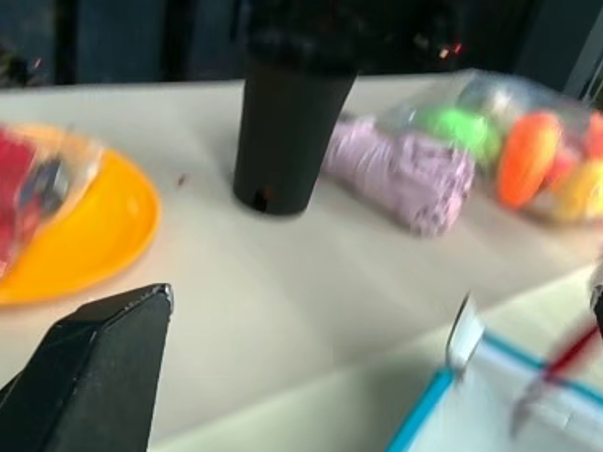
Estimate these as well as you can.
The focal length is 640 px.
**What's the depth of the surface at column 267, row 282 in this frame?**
38.9 centimeters

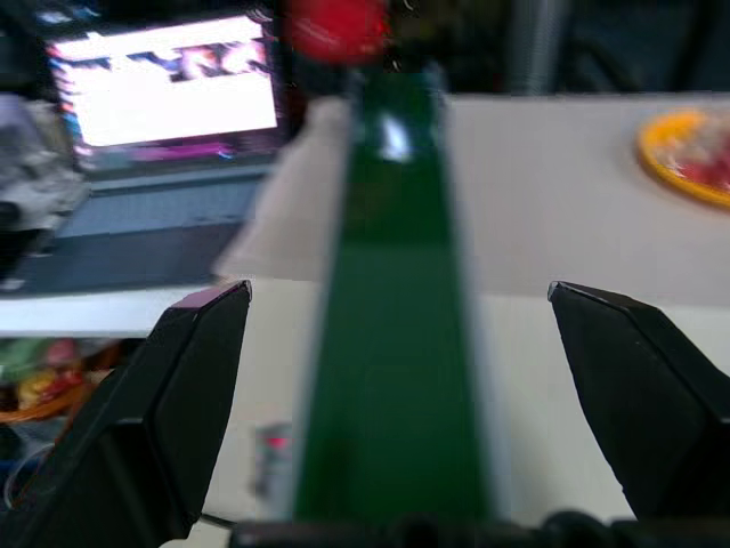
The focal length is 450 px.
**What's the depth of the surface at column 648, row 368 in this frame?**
7.2 centimeters

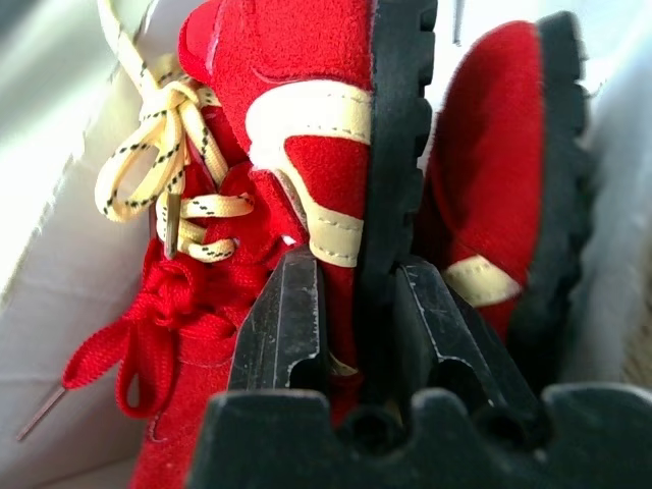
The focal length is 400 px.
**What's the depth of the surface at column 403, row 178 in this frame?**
7.8 centimeters

